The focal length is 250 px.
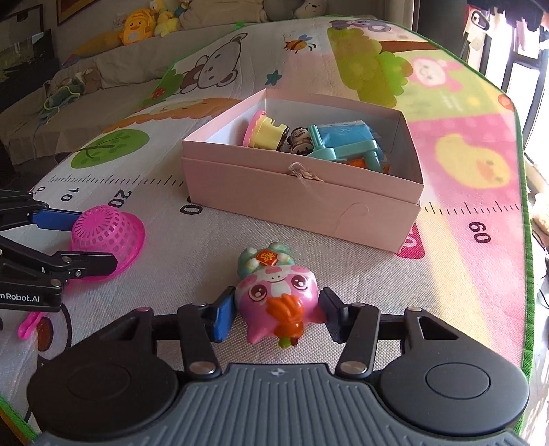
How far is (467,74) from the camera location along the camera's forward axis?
1.072 feet

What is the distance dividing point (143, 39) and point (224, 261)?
1685mm

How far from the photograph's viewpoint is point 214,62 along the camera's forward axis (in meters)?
0.65

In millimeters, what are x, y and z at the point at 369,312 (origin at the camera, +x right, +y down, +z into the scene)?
(34, 30, 88)

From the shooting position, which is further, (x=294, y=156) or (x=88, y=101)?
(x=88, y=101)

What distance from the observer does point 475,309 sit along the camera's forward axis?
154 millimetres

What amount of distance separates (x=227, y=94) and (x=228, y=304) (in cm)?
60.2

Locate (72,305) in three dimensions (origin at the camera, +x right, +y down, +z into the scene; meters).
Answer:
(-0.168, 0.061, 0.154)

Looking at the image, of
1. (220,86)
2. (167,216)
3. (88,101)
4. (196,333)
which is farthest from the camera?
(88,101)

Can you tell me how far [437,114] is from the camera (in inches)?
13.51

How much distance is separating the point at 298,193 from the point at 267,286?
0.318ft

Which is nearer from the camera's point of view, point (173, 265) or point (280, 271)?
point (280, 271)

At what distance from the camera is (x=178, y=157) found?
31.2cm

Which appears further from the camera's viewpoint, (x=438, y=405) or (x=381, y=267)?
(x=381, y=267)

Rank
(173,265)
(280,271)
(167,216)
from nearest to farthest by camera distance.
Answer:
1. (280,271)
2. (173,265)
3. (167,216)

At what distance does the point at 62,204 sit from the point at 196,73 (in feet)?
2.10

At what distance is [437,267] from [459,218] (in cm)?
8.7

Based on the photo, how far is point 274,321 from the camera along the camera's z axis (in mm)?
107

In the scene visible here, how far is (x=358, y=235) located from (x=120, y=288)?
196mm

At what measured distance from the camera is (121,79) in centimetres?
119.4

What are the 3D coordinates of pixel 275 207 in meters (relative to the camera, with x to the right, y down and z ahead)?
(-0.002, -0.020, 0.209)

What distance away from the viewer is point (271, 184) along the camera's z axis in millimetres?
194

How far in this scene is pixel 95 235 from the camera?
16.3 cm
